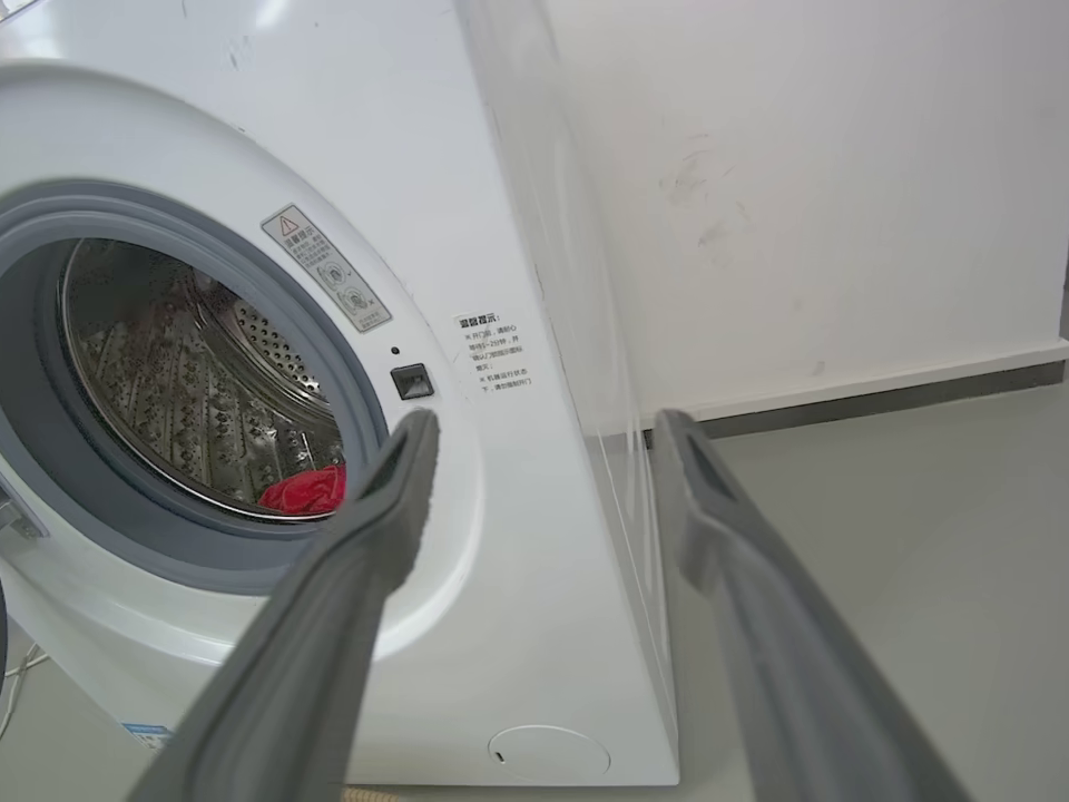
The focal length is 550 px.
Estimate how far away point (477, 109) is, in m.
0.254
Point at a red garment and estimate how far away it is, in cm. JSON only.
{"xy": [305, 494], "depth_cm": 59.1}
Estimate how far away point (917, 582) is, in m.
0.666
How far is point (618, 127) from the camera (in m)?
0.816
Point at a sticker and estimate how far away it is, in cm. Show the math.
Position in the image: (291, 230)
Edges: (277, 214), (379, 324)
Size in pixels = sqrt((379 - 277)^2 + (324 - 214)^2) = 150 px
Physical size ≈ 8.3 cm
Depth = focal length * physical size / size in pixels = 550 * 8.3 / 150 = 30.4 cm
